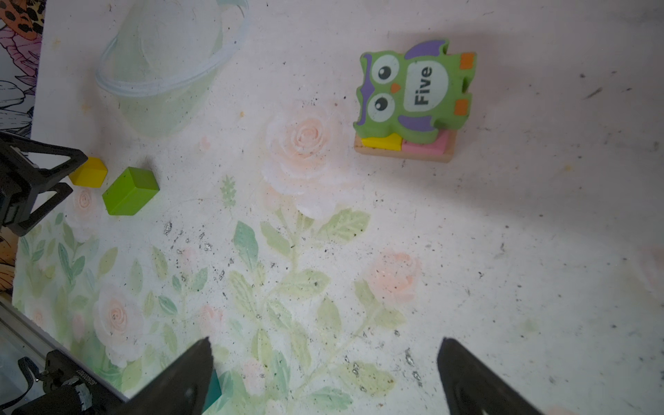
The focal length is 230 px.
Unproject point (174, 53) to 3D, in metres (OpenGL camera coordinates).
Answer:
(-0.193, 0.198, -0.296)

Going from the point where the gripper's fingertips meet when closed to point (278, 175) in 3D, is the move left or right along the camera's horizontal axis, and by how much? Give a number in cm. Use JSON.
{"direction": "left", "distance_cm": 4.9}

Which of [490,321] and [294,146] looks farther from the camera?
[294,146]

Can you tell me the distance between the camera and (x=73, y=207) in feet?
1.218

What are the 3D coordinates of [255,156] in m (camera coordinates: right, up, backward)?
(-0.079, 0.065, -0.258)

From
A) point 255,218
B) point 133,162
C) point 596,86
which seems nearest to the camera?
point 596,86

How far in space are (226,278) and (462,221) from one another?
252 millimetres

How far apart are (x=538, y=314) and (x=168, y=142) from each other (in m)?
0.419

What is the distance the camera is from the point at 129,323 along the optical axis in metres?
0.330

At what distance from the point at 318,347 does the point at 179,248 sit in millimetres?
208

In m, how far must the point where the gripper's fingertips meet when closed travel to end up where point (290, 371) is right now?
0.186

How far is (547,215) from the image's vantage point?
174 mm

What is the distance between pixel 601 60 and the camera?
164 millimetres

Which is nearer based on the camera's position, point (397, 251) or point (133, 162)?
point (397, 251)

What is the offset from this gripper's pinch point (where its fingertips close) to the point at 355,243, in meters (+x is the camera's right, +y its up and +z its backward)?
(0.029, 0.029, -0.128)

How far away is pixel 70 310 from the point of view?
0.377 metres

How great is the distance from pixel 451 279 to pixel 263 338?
0.199 meters

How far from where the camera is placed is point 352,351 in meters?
0.224

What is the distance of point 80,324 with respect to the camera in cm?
36.8

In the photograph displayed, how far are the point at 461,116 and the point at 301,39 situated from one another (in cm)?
18.7

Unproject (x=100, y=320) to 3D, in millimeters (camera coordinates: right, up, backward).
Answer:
(-342, -143, -351)

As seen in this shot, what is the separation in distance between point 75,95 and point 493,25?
0.560 meters

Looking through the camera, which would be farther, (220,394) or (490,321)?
(220,394)

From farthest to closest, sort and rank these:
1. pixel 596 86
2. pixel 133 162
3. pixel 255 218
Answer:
pixel 133 162 > pixel 255 218 > pixel 596 86

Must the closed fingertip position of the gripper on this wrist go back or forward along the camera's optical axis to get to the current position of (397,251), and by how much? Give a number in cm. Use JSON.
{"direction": "forward", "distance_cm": 11.5}

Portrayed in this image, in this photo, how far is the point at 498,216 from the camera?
0.604 ft

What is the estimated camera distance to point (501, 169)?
0.183 m
